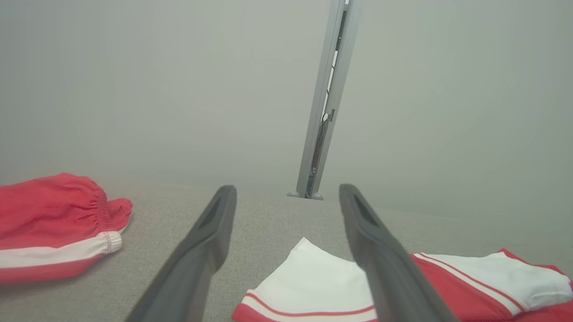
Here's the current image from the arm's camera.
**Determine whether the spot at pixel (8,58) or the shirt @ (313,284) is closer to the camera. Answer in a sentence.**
Of the spot at pixel (8,58) and the shirt @ (313,284), the camera is closer to the shirt @ (313,284).

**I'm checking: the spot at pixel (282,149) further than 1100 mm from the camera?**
No.

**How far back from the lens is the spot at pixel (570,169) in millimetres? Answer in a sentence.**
Looking through the camera, the spot at pixel (570,169) is about 725 mm away.

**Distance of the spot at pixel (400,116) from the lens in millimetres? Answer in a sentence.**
The distance from the camera to the spot at pixel (400,116) comes out to 686 mm.

